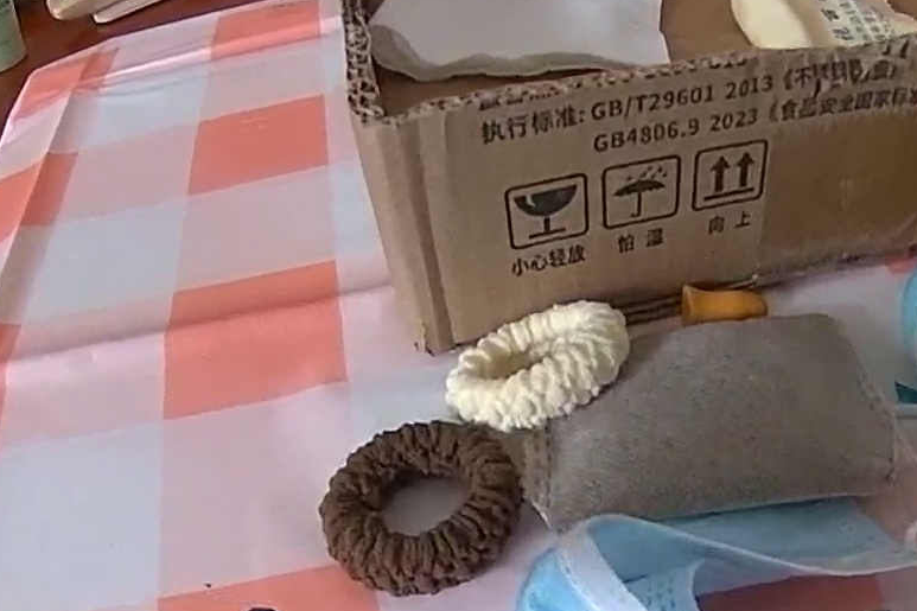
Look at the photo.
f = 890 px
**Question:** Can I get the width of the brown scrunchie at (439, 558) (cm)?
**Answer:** Roughly 4.6 cm.

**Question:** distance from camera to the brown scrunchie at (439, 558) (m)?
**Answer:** Depth: 0.193 m.

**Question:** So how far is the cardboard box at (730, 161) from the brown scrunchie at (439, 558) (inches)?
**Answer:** Estimated: 4.8 in.

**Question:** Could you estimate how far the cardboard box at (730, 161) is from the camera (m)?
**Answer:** Around 0.216 m.

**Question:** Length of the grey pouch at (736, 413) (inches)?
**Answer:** 3.7 in end to end.

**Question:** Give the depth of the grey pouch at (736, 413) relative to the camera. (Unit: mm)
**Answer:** The grey pouch at (736, 413) sits about 203 mm away.

